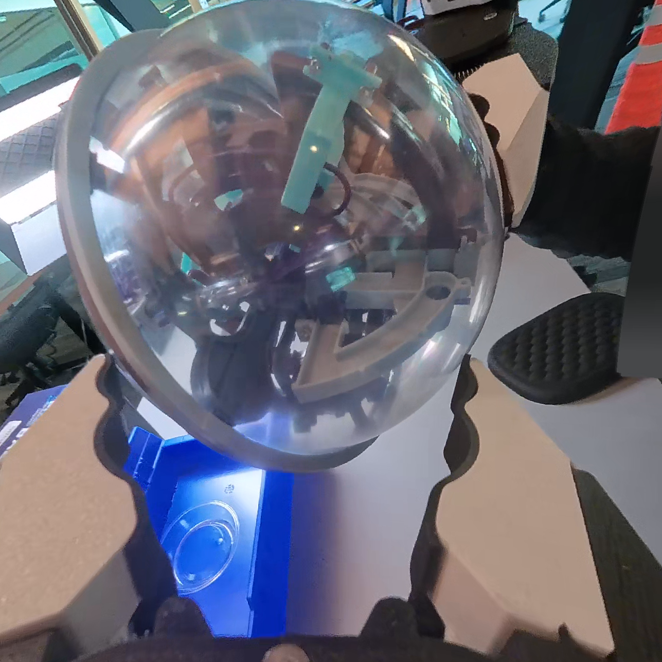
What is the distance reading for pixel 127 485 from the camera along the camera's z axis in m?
0.073

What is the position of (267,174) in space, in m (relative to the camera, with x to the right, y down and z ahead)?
(-0.017, -0.039, 0.111)

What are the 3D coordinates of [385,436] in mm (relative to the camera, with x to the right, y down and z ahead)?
(65, 137, 518)

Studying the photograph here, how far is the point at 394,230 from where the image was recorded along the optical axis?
118 millimetres

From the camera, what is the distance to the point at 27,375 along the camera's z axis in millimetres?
2274

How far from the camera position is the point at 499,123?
0.176 metres

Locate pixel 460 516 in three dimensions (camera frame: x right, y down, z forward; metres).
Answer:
(0.023, 0.034, 0.073)

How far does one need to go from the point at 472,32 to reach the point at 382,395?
20.5 centimetres

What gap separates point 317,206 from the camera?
0.113m

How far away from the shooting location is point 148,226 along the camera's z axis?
0.101 metres

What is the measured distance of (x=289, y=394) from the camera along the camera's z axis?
0.350 ft

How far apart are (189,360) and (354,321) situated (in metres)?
0.044

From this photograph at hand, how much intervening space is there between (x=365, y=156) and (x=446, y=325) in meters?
0.050

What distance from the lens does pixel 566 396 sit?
1.568ft

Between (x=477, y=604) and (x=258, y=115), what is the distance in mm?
116

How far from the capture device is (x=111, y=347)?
0.311 ft

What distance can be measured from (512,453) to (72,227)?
0.108 m

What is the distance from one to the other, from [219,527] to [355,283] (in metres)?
0.470
